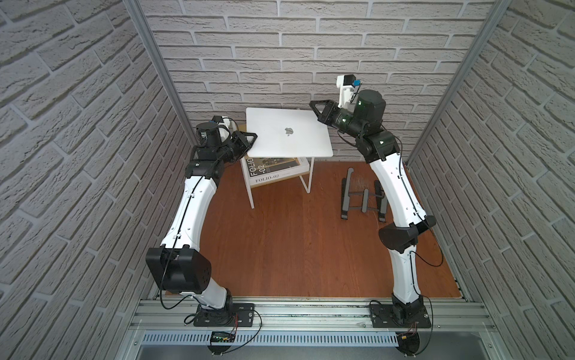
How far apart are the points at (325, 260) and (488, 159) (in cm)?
69.1
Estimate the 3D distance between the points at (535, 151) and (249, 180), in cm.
90.6
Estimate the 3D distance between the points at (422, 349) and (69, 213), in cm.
107.0
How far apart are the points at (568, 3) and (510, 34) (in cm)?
15.8
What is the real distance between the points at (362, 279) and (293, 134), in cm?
61.1
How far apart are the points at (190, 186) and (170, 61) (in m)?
0.647
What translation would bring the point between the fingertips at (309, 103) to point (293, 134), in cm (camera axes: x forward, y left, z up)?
12.5, 5.0, -6.7
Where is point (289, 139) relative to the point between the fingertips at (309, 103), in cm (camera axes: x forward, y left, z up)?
11.4, 6.5, -8.9
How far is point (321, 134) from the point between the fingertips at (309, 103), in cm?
16.6
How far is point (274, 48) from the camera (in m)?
0.817
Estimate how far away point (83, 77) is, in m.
0.544
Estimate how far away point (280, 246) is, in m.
0.919
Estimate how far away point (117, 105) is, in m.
0.658
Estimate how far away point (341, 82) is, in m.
0.602
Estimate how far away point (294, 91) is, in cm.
94.6
